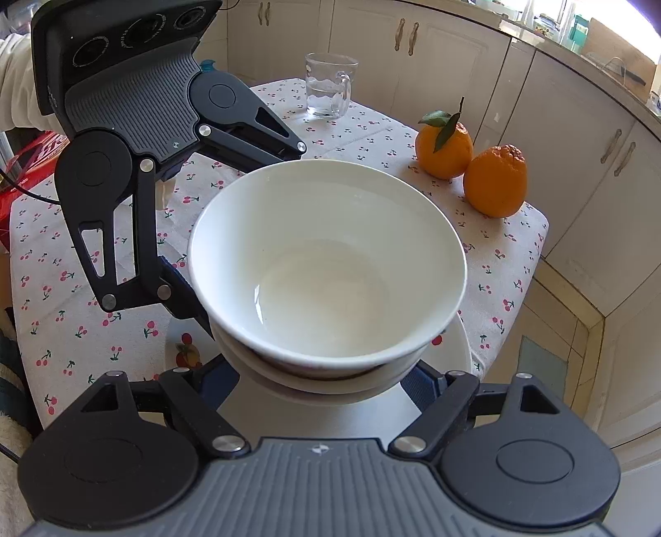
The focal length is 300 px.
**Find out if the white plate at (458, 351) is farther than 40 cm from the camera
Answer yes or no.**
No.

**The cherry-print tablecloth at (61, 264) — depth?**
22.6 cm.

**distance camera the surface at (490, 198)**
30.1 cm.

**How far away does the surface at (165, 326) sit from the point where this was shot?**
20.9 cm.

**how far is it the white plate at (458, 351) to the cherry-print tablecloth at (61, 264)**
35.4 cm.

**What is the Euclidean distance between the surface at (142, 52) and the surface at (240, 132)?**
8.0 cm.

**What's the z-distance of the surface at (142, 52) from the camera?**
10.3 cm.

